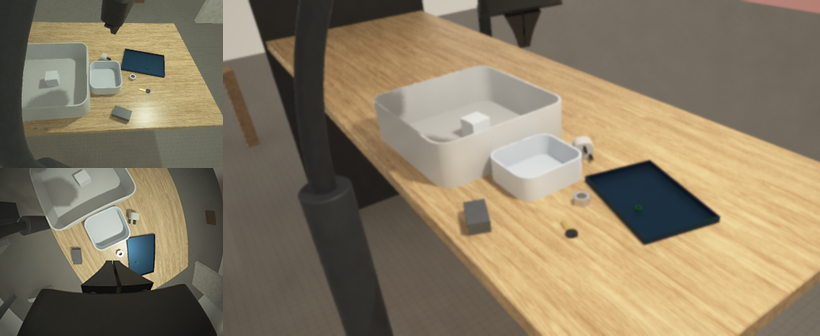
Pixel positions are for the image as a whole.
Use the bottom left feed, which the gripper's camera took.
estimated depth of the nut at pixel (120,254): 381 mm
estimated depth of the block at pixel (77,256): 344 mm
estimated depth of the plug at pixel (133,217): 308 mm
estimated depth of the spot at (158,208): 344 mm
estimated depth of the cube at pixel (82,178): 231 mm
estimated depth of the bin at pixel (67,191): 272 mm
